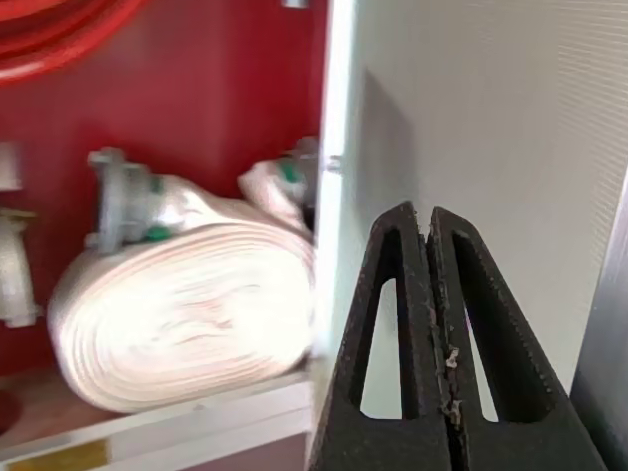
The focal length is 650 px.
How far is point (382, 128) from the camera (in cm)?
60.9
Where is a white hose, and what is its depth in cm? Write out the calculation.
Location: (181, 314)
Edges: (49, 318), (312, 254)
Apparent size = sqrt((312 - 49)^2 + (318 - 254)^2) = 271 px
Physical size: about 27.7 cm
Depth = focal length * physical size / apparent size = 650 * 27.7 / 271 = 66.4 cm
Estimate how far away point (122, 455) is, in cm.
67.0
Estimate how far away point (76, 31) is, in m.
0.552
